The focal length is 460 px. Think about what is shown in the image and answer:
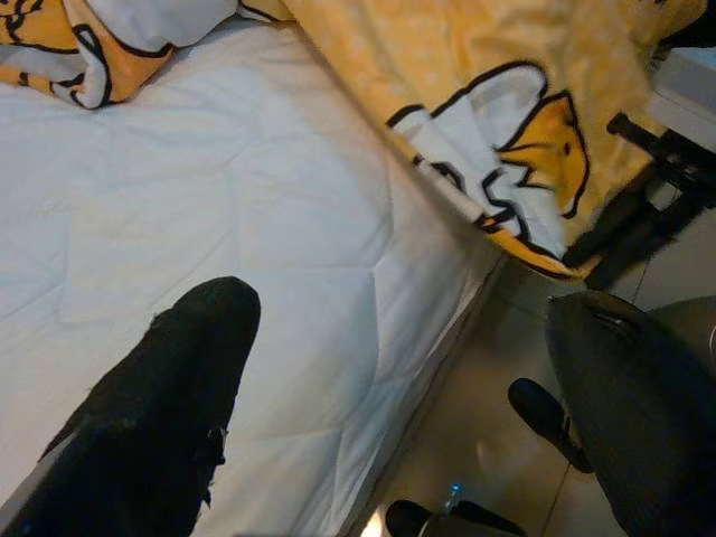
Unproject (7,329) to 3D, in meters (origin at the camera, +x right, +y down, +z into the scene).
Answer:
(-0.230, 0.038, 0.292)

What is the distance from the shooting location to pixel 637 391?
73mm

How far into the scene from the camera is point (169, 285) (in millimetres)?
298

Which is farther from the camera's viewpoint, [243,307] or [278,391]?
[278,391]

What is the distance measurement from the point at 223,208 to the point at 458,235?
0.178 meters

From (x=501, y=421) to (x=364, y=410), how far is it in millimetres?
596

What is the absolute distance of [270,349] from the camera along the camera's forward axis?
286 mm

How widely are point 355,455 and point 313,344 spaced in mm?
88

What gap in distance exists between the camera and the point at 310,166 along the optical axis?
0.333 meters

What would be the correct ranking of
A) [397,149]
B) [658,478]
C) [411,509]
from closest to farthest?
1. [658,478]
2. [397,149]
3. [411,509]

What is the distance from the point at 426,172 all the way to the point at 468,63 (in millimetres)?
107

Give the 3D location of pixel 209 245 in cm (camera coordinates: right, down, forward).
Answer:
(-10.4, -1.7, 30.9)

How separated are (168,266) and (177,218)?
0.121 feet

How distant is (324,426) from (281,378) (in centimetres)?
4.3

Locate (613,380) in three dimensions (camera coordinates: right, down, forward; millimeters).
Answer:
(43, 19, 78)

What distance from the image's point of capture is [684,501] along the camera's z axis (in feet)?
0.211

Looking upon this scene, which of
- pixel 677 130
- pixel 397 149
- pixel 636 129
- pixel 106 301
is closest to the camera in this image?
pixel 677 130

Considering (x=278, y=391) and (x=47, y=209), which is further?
(x=47, y=209)

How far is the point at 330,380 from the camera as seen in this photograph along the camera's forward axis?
0.965 feet

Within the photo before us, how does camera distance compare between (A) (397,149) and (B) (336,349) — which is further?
(A) (397,149)

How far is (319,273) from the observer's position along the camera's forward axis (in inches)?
12.07

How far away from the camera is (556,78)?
355 millimetres

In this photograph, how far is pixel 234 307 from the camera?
89 mm
